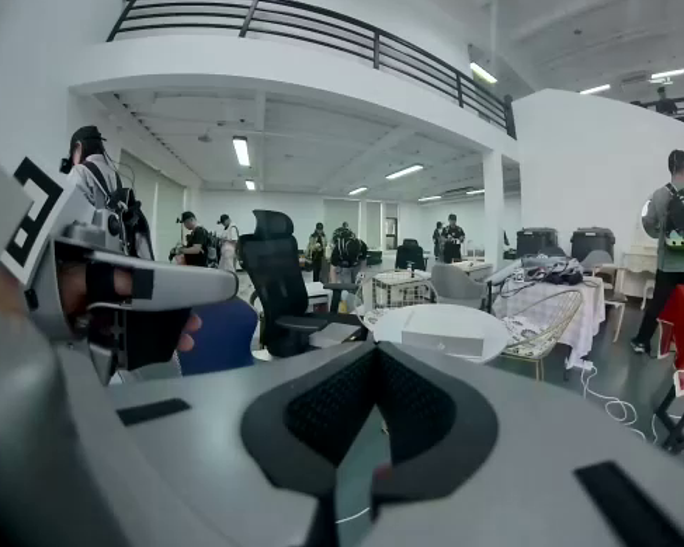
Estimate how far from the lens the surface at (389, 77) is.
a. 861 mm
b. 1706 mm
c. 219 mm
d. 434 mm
b
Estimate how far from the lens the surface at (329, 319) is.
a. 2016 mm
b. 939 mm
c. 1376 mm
c
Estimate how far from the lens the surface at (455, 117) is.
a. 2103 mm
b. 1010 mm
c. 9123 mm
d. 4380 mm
a
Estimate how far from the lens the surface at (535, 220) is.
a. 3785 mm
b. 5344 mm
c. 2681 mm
c
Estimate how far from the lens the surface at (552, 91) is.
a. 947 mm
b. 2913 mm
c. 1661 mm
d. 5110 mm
c
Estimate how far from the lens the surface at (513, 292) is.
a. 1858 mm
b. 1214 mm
b
